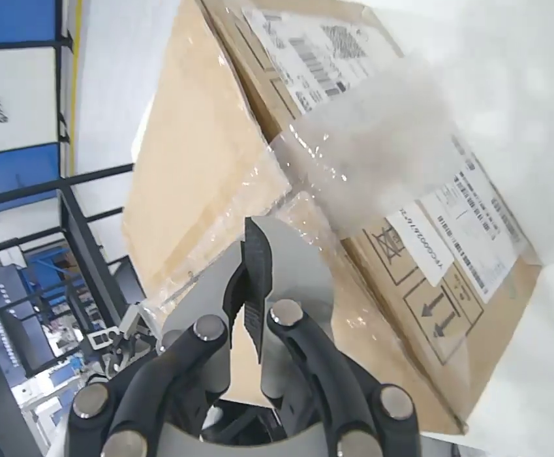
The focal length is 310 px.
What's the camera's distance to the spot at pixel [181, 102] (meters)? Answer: 0.190 m
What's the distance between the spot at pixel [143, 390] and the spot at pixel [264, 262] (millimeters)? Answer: 49 mm
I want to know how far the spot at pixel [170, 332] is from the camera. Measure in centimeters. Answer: 8.3 cm
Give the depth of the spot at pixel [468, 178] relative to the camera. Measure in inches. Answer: 8.6 in
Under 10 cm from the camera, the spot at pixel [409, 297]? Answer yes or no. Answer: no
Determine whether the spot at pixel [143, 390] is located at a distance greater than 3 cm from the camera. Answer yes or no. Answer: yes
